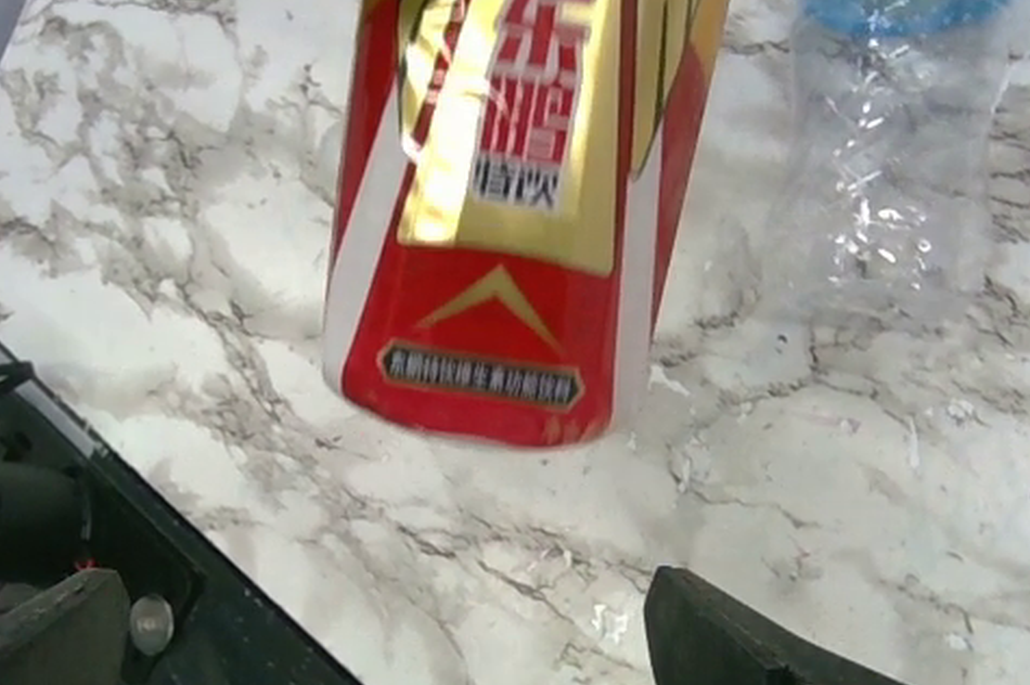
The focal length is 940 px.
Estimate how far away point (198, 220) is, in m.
0.487
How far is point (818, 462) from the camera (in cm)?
32.1
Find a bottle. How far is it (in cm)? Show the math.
Location: (879, 222)
Edges: (793, 118), (987, 144)
Apparent span = sqrt((987 - 793)^2 + (144 - 118)^2) = 196 px
True span ≈ 6.3 cm
Distance from the camera = focal length * true span / apparent span = 940 * 6.3 / 196 = 30.2 cm
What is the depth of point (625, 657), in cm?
35.0
